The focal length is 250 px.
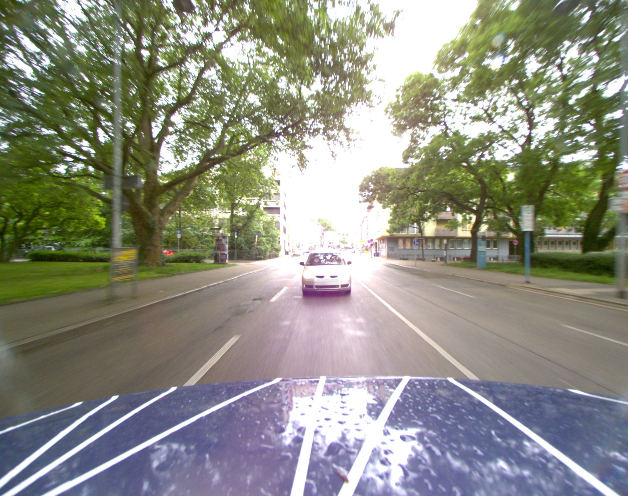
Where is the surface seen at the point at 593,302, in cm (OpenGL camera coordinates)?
(849, -165, -718)

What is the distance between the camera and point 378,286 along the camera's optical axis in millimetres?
10948

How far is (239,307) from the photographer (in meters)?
7.38

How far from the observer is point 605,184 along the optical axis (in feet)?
26.5

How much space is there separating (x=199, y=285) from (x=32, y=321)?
5.90 m

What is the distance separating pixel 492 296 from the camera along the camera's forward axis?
28.6 ft

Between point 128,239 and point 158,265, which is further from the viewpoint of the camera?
point 128,239

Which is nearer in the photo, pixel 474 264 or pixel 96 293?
pixel 96 293

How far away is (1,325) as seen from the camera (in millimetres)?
5435

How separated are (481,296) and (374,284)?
13.7 feet

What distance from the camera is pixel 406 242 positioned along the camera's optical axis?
42332 millimetres

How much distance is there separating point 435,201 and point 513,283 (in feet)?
52.4

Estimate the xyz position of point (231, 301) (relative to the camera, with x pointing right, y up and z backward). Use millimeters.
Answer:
(-2735, -1797, -8427)

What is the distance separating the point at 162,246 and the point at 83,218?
15.7m

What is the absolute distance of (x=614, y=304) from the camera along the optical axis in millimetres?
6779

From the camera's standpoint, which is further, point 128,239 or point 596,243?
point 128,239

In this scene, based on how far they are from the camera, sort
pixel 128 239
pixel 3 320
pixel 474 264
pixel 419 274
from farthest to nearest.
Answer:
pixel 128 239 → pixel 474 264 → pixel 419 274 → pixel 3 320

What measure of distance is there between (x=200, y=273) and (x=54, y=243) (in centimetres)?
3022

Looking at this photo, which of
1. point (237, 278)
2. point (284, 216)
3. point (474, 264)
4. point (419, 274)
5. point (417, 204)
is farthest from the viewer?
point (284, 216)

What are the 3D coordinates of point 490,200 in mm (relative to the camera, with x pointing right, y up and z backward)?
(19128, 5152, -26251)

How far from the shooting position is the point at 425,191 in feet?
74.6

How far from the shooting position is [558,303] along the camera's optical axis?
7.79 m

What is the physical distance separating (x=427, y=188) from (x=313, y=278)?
2392 centimetres
